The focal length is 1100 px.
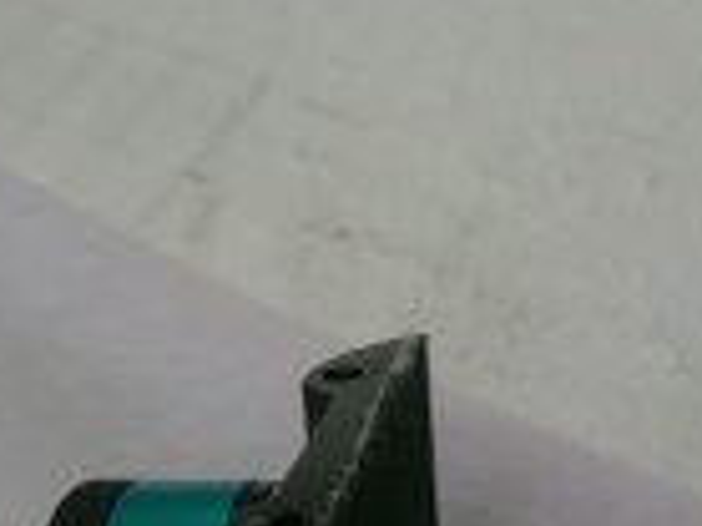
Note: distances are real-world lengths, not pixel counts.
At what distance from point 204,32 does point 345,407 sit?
0.477 ft

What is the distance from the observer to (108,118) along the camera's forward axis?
0.716 feet

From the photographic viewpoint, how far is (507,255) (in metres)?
0.167

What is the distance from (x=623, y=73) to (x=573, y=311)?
4.8 centimetres

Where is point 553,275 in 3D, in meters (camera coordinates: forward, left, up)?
(0.162, -0.030, -0.002)

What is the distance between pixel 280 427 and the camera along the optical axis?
161mm

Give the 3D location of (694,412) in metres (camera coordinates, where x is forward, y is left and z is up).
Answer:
(0.140, -0.046, -0.020)

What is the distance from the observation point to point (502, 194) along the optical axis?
17.5 centimetres

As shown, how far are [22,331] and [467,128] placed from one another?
0.079 meters

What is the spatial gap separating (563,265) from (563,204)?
12 mm

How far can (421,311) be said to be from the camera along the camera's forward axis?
0.167m

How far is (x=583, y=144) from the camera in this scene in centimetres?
17.6

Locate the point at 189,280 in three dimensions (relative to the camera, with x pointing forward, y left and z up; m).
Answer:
(0.186, 0.025, -0.003)

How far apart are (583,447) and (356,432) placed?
0.064m

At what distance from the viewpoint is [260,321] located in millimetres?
176

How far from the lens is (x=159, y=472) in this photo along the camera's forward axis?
0.164 metres

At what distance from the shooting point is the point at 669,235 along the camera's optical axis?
0.523ft

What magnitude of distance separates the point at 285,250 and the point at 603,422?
63 mm
